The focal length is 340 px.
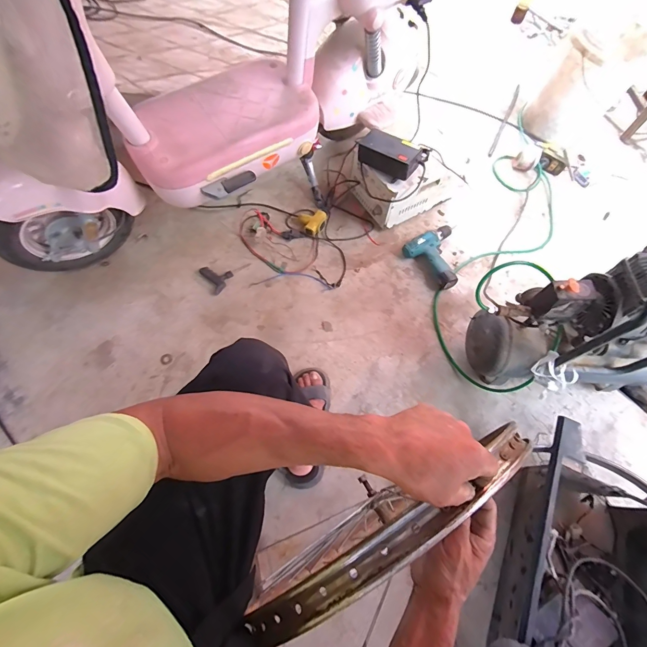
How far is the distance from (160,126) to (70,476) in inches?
36.61

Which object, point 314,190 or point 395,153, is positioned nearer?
point 395,153

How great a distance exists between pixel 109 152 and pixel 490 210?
1.197 m

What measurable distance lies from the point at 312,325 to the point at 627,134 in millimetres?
1946

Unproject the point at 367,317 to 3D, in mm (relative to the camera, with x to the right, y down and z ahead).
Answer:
(130, -18, 1013)

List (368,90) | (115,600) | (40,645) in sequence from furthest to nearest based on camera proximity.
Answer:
(368,90), (115,600), (40,645)

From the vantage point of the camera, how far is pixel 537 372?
2.550ft

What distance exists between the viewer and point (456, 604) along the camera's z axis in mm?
350

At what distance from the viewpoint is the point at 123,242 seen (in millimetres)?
1073

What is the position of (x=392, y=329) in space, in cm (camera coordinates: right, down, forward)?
(20.4, 1.8, 99.2)

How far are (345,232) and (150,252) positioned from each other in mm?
633

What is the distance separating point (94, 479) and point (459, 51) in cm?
225.2

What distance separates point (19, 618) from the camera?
0.194m

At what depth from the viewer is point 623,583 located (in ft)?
2.318

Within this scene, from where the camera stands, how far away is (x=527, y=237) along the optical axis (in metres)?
1.190

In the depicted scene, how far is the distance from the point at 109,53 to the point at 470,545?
1.781 meters

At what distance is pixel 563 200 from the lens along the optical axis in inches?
52.26

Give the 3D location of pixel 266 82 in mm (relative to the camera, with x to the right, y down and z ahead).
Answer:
(-165, -697, 988)

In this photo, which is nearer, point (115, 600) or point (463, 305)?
point (115, 600)

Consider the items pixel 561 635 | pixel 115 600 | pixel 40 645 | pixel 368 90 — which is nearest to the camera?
pixel 40 645

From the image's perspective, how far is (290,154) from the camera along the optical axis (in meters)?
1.032

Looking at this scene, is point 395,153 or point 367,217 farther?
point 367,217

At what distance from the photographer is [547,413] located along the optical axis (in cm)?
90.6
